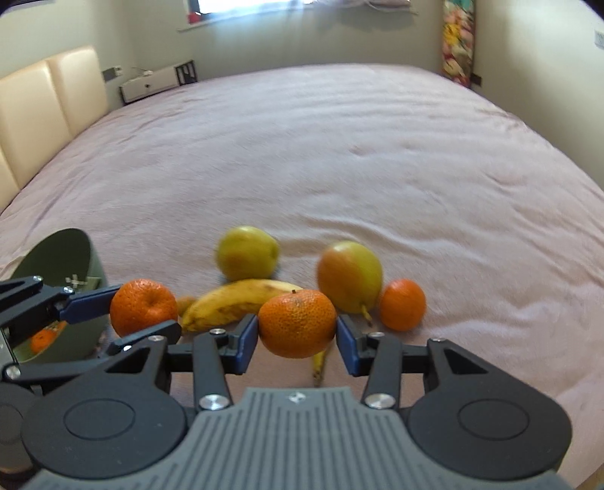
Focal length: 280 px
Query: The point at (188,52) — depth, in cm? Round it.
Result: 170 cm.
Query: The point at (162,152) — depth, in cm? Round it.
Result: 63 cm.
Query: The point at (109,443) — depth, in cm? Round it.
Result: 4 cm.
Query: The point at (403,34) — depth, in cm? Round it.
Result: 162 cm.
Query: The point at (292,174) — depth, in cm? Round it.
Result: 45 cm.
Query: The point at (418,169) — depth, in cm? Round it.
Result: 43 cm.
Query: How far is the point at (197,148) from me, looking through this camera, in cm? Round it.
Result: 60 cm.
